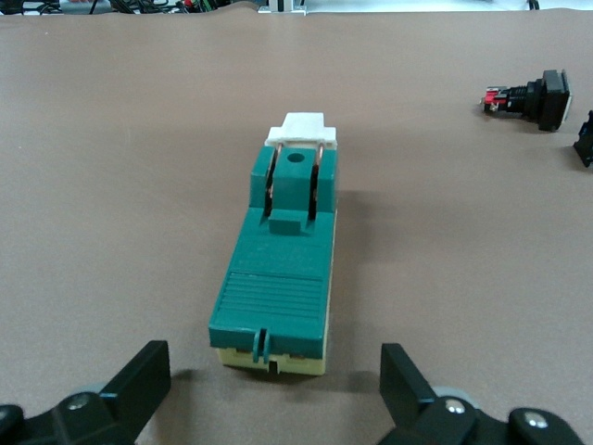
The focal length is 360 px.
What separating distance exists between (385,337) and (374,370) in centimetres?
1.7

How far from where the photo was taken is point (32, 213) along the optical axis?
229mm

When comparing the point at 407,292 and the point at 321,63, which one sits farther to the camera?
the point at 321,63

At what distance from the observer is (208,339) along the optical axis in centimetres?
16.0

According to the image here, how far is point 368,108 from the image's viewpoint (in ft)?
1.100

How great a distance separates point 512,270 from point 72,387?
0.213 metres

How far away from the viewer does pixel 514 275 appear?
184 millimetres

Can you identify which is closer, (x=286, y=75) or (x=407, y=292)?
(x=407, y=292)

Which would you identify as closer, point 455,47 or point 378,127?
point 378,127

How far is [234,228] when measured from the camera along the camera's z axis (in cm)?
21.5

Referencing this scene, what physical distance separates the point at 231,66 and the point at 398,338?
0.381 meters

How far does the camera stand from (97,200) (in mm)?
237

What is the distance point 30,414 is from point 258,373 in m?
0.088

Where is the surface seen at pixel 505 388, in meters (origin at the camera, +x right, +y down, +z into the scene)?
(0.082, 0.064, 0.141)

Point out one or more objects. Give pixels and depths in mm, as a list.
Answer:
- load switch (283, 269): 151 mm

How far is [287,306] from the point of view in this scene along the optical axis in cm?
13.8

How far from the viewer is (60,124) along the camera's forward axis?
0.321 m

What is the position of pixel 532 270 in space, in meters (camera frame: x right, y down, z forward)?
(0.122, 0.023, 0.187)
